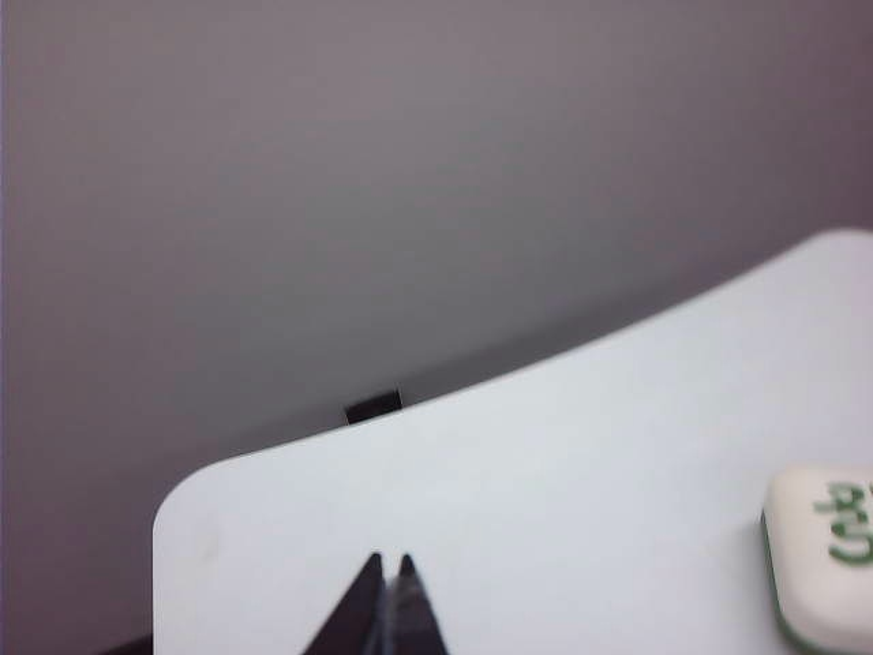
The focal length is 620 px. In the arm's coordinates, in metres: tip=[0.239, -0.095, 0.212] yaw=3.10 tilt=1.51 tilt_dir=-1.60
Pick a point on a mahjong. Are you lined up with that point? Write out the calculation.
Mahjong: at (821, 551)
Going straight down, the gripper lands: below the image
Offset right in the image ≈ 0.161 m
Offset up in the image ≈ 0.147 m
Image right, in the arm's axes = (cos(yaw), sin(yaw)) = (cos(3.10), sin(3.10)) = (-0.999, 0.042)
Image up, in the arm's axes = (-sin(yaw), cos(yaw)) = (-0.042, -0.999)
Move = offset right × image right + offset up × image up = 0.161 × (-0.999, 0.042) + 0.147 × (-0.042, -0.999) = (-0.167, -0.140) m
Target = tip + move = (0.239, -0.095) + (-0.167, -0.140) = (0.072, -0.235) m
Distance to move = √((-0.167)² + (-0.140)²) = 0.218 m
Lined up (within 0.02 m)? 0.218 ≥ 0.02, so no
